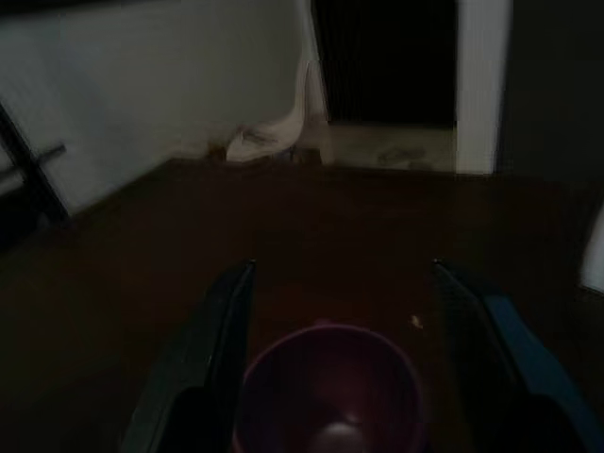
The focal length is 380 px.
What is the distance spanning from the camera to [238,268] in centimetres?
9.9

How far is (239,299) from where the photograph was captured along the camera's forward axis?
8.5 centimetres

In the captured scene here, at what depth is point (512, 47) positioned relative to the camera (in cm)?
114.3

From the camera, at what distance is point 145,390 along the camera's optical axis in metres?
0.067

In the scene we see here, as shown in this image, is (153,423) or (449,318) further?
(449,318)

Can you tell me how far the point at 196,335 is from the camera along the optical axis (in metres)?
0.075

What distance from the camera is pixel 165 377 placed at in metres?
0.068

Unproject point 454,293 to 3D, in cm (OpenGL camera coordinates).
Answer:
(3.7, -1.8, -9.2)

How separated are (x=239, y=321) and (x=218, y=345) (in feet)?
0.037

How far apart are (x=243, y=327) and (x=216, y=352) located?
0.62 inches

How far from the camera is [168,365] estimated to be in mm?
70

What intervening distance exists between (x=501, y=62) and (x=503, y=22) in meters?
0.109

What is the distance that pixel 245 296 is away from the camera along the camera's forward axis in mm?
90

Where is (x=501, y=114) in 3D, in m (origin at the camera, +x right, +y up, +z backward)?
(0.641, 0.339, -1.234)

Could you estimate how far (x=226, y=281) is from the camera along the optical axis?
0.091m

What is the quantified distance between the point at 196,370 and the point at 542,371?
0.061 meters

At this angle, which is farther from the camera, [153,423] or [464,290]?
[464,290]

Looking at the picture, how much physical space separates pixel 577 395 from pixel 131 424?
75mm

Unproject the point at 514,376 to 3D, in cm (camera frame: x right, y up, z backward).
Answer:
(3.7, -2.7, -6.7)
